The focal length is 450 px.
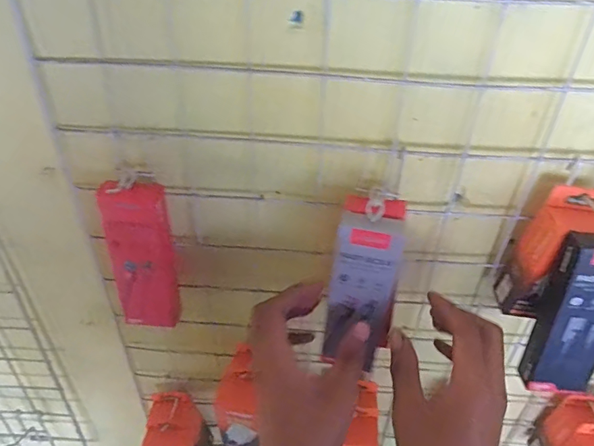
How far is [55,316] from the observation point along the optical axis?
0.552 m

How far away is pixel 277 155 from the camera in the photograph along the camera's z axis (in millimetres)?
385

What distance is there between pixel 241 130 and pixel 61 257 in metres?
0.280

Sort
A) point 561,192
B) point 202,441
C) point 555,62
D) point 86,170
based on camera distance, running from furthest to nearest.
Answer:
1. point 202,441
2. point 86,170
3. point 561,192
4. point 555,62

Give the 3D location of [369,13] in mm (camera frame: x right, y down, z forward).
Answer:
(51, -148, 319)

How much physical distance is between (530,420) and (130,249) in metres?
0.554

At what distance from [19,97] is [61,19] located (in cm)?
23.0

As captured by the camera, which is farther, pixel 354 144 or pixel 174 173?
pixel 174 173

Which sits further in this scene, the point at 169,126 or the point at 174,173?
the point at 174,173

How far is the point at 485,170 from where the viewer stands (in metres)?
0.395

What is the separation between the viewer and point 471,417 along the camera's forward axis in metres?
0.313

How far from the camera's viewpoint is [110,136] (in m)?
0.391

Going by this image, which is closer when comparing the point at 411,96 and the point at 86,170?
the point at 411,96

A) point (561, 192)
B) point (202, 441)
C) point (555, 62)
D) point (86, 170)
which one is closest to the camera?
point (555, 62)

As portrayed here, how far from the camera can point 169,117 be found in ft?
1.211

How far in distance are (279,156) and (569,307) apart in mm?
259

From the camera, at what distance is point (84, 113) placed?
14.75 inches

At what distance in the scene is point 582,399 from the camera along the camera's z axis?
0.535m

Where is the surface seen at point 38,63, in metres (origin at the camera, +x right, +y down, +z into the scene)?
(-0.202, -0.124, 0.354)

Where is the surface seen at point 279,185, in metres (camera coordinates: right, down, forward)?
(-0.016, -0.034, 0.412)

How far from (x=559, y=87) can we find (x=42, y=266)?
522 mm

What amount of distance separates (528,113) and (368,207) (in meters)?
0.145

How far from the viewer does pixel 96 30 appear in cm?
33.4
